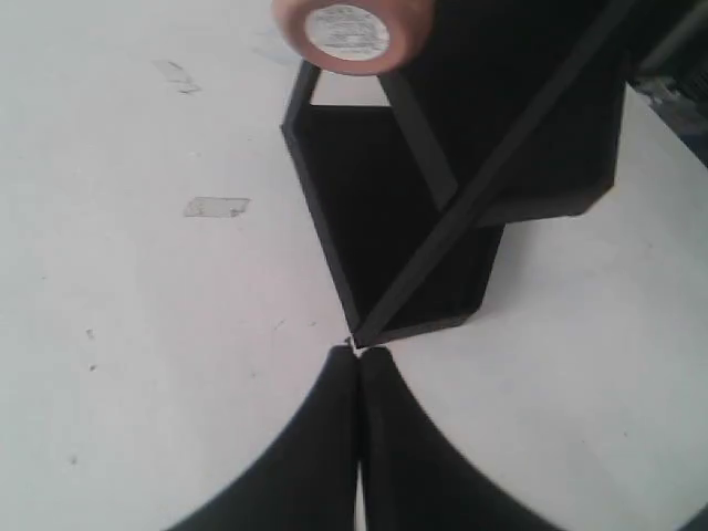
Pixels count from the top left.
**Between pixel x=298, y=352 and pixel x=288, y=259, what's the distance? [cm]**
Around 8.1 centimeters

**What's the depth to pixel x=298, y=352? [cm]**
Around 39.3 centimeters

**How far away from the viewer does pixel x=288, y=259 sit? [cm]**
Around 43.9 centimeters

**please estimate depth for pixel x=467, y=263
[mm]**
Around 466 millimeters

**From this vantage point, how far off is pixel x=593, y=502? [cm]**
Around 39.5 centimeters

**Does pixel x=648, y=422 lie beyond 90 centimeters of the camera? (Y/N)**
N

